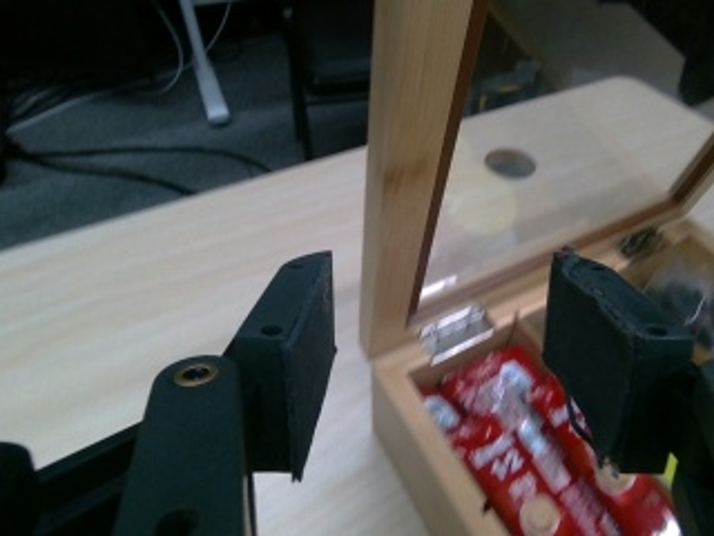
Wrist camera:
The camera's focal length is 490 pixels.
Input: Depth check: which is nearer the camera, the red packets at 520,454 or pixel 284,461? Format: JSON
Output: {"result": "pixel 284,461"}
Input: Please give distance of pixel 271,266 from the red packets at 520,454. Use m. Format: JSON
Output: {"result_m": 0.237}
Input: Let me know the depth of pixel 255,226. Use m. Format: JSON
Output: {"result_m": 0.409}
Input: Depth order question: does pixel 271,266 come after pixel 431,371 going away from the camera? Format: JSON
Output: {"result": true}
